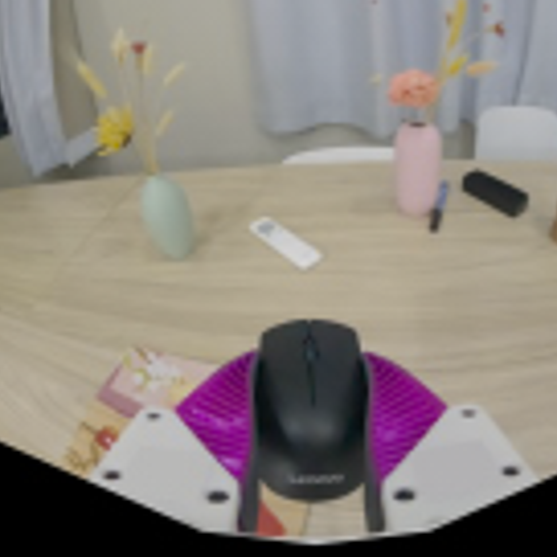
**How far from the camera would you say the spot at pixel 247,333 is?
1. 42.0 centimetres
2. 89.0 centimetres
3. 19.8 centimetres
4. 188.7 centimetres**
1

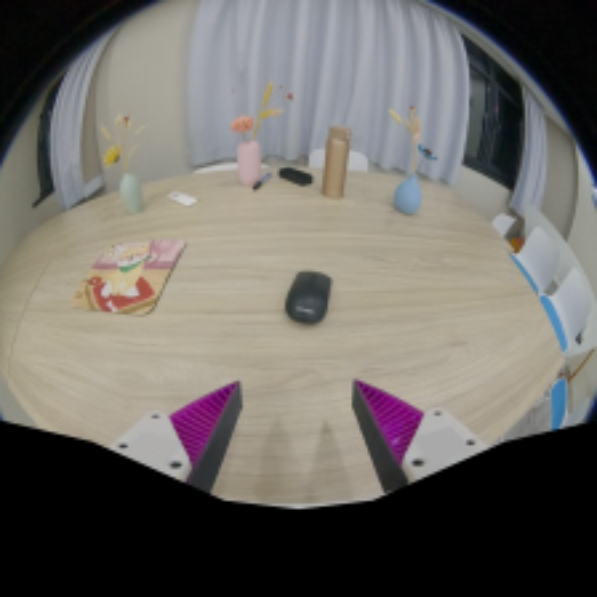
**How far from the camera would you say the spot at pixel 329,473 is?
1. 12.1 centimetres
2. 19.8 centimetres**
2

